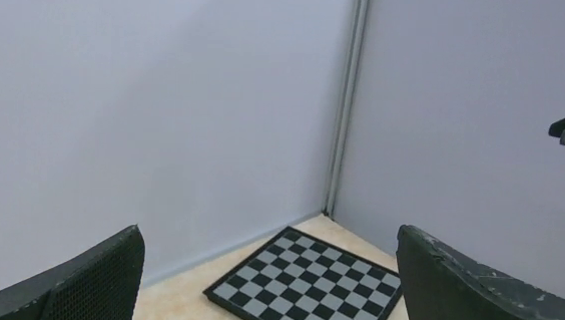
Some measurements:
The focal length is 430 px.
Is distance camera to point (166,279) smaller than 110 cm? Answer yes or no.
Yes.
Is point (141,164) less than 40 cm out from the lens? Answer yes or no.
No.
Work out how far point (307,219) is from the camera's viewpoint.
117.4 cm.
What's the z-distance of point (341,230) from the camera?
112.0 cm.
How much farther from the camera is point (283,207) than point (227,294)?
27.0 cm.
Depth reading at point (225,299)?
81.3 cm.
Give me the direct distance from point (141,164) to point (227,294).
29.9 cm.
